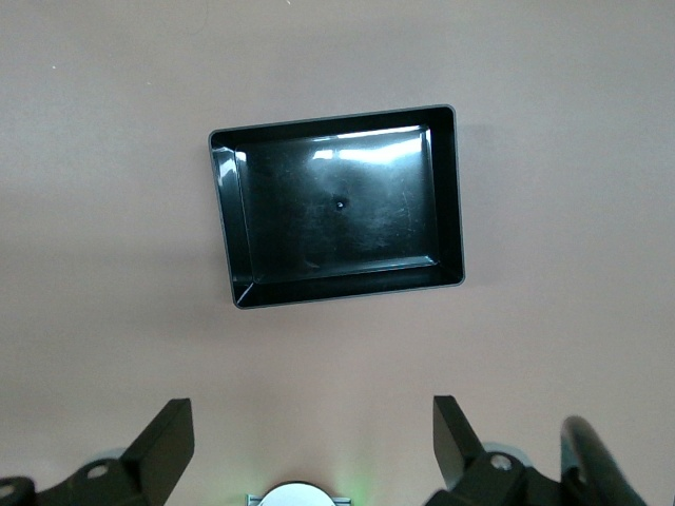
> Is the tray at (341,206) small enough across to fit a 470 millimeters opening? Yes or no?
yes
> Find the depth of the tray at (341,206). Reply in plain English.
The distance between the lens and the tray at (341,206) is 64.1 centimeters.
